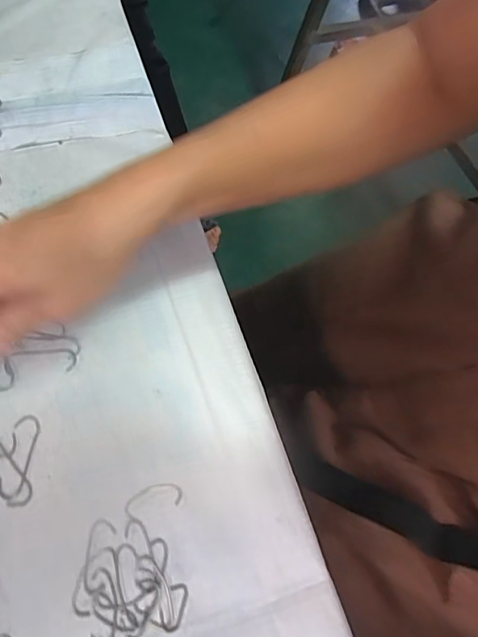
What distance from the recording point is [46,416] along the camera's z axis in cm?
29.3

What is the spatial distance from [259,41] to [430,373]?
1629 millimetres

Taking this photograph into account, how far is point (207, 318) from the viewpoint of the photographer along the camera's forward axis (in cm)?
33.1

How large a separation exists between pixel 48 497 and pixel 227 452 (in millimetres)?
105

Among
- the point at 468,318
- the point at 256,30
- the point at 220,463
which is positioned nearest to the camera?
the point at 220,463

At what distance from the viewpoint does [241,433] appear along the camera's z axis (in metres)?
0.31

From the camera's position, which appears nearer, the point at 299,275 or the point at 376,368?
the point at 376,368

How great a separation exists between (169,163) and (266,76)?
158.3cm

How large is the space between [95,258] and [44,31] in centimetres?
31.9

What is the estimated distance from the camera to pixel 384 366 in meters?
0.40

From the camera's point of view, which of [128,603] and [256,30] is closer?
[128,603]

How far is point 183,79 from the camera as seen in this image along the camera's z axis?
149.9 centimetres

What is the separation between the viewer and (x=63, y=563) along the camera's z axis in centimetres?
27.3

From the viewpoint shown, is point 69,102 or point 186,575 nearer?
point 186,575

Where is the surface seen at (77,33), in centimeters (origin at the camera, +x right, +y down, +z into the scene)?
(-15.1, -27.1, 39.9)

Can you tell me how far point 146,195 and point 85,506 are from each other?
0.586 feet

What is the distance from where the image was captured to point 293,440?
1.511 ft

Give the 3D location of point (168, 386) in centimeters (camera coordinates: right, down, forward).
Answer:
(-4.7, 4.0, 31.4)

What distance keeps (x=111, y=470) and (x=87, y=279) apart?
12.6 centimetres

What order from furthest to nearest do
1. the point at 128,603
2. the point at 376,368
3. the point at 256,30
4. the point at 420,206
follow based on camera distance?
the point at 256,30, the point at 420,206, the point at 376,368, the point at 128,603

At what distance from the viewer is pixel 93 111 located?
37.2 cm

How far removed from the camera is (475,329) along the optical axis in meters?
0.34

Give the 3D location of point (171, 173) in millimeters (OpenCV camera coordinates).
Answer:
(-34, -72, 227)
